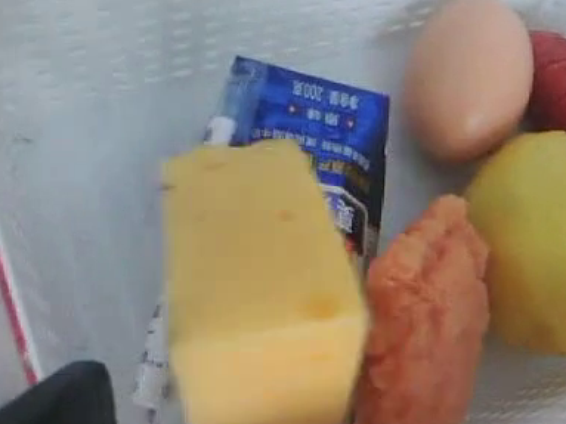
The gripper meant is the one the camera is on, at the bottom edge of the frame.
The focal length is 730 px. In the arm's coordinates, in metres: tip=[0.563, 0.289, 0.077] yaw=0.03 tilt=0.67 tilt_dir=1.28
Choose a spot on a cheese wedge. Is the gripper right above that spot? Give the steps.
Cheese wedge: at (263, 293)
Spot straight below the gripper: (341, 408)
Gap right in the picture: about -0.019 m
Gap up in the picture: about 0.020 m
Picture right, in the arm's axes = (cos(yaw), sin(yaw)) = (cos(0.03), sin(0.03)) = (1.000, 0.030)
Picture up, in the arm's axes = (-sin(yaw), cos(yaw)) = (-0.030, 1.000)
Move = gap right * picture right + gap up * picture up = -0.019 * (1.000, 0.030) + 0.020 * (-0.030, 1.000) = (-0.020, 0.019) m
Target = tip + move = (0.563, 0.289) + (-0.020, 0.019) = (0.543, 0.308) m
Distance to move = sqrt((-0.020)^2 + 0.019^2) = 0.028 m
Lined up (within 0.02 m)? 0.028 >= 0.02, so no
